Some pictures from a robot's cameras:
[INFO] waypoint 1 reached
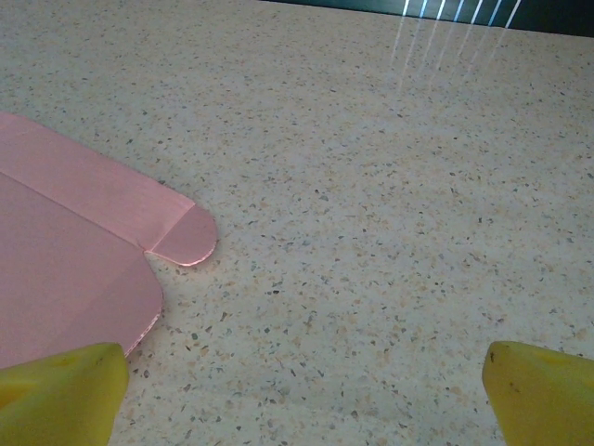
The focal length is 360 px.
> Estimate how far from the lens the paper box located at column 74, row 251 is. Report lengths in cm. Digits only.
19.0
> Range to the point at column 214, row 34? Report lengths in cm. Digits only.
34.2
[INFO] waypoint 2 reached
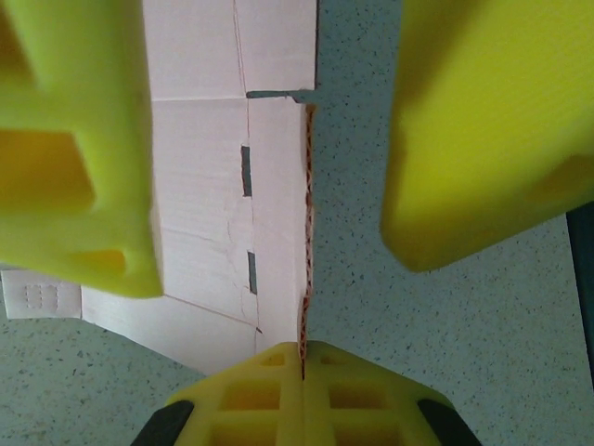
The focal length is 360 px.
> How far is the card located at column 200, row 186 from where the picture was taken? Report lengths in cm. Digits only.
16.0
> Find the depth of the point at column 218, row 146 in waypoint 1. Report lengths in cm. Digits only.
24.6
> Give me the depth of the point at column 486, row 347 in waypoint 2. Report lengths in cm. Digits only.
34.9
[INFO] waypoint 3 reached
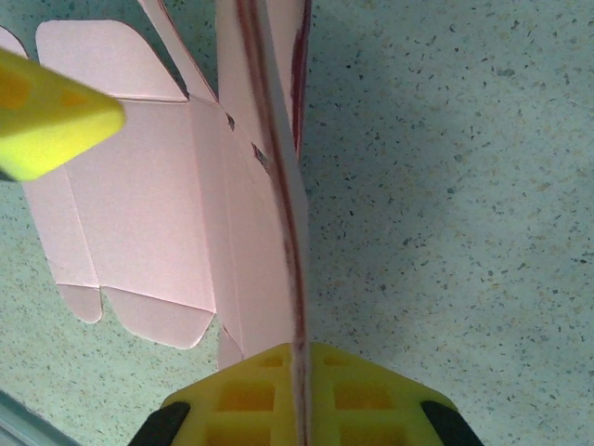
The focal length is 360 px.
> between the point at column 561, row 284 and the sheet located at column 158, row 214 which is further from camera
sheet located at column 158, row 214
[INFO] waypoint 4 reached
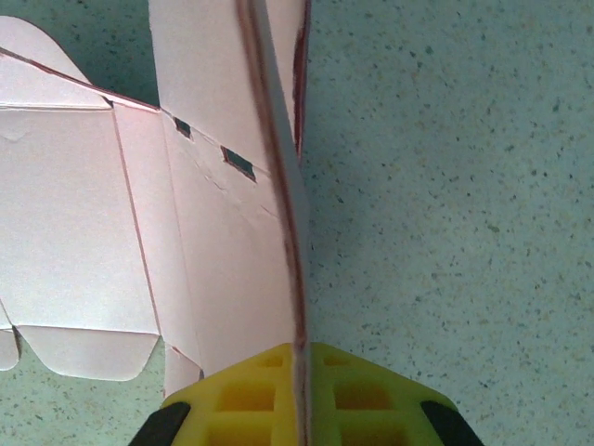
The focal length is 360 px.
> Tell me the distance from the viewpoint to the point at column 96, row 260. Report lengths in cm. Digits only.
22.6
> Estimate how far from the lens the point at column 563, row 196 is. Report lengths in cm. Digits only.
21.0
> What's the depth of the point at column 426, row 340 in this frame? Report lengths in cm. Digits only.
23.0
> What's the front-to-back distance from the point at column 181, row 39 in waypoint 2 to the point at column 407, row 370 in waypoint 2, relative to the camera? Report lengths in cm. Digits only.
17.3
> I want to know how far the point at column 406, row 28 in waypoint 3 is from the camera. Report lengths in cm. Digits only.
18.0
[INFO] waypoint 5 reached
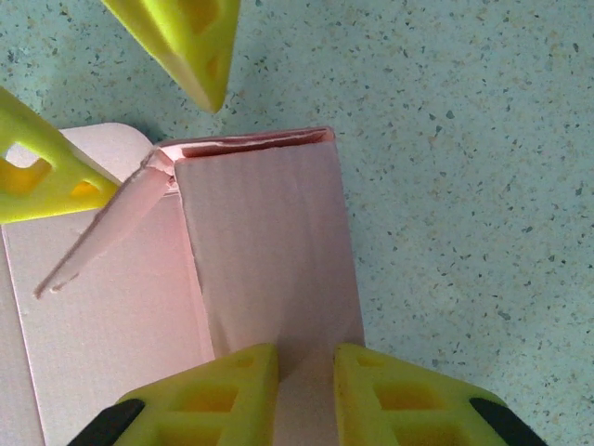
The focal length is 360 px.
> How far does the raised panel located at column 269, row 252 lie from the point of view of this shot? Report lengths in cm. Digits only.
8.7
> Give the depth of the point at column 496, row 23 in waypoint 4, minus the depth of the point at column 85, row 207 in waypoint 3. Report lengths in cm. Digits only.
-6.5
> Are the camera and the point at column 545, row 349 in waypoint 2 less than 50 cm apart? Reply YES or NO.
YES
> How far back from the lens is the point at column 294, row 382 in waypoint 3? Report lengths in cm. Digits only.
7.0
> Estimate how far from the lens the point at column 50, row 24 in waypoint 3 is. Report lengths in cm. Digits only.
23.2
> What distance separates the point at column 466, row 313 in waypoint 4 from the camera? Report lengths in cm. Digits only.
22.5
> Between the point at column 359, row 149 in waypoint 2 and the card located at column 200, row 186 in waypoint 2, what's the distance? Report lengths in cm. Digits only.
19.5
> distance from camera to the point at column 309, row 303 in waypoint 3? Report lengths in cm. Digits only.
23.3
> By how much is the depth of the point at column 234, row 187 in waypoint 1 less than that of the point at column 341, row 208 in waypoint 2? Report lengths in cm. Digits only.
8.8
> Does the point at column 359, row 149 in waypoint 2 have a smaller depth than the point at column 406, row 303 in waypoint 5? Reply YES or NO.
NO
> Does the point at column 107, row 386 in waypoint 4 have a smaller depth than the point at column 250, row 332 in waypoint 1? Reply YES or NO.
NO
